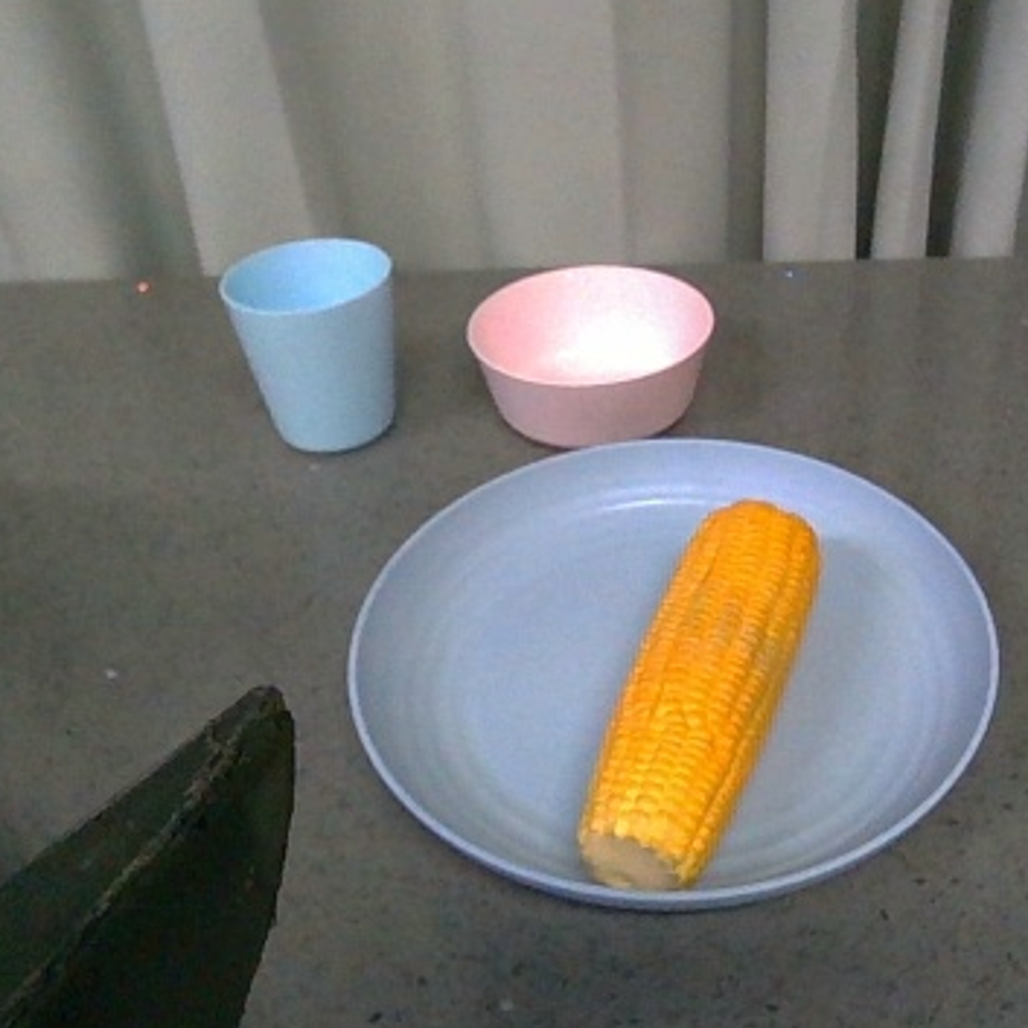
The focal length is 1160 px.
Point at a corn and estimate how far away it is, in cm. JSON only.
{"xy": [703, 694], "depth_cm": 35.2}
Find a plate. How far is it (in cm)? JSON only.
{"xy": [502, 621], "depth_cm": 43.7}
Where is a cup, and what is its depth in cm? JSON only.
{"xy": [307, 321], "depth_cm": 49.7}
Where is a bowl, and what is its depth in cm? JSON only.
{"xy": [592, 350], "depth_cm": 60.0}
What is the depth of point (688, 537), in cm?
47.4
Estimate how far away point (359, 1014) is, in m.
0.317
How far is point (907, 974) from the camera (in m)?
0.324
